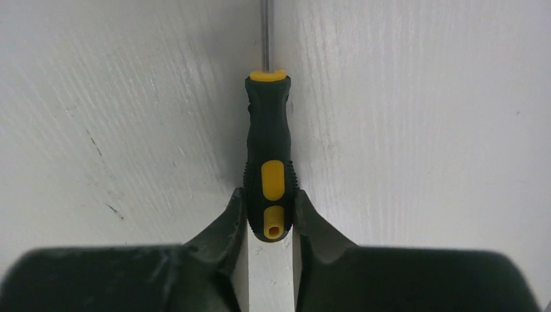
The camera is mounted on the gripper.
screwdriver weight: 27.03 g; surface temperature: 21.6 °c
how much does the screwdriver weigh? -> the screwdriver weighs 27.03 g.
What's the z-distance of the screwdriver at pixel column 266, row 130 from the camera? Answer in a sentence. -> In camera coordinates, the screwdriver at pixel column 266, row 130 has a depth of 4.6 inches.
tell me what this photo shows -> a dark screwdriver with yellow accents lies on a pale, streaky surface, with its handle end between two black gripper fingers.
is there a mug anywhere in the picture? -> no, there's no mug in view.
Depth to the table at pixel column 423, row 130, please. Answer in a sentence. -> The camera is separated from the table at pixel column 423, row 130 by 5.4 inches.
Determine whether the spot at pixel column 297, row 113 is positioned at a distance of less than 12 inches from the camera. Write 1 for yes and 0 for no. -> 1
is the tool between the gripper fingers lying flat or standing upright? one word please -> flat
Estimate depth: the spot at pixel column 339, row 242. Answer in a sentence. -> Looking through the camera, the spot at pixel column 339, row 242 is about 3.1 inches away.
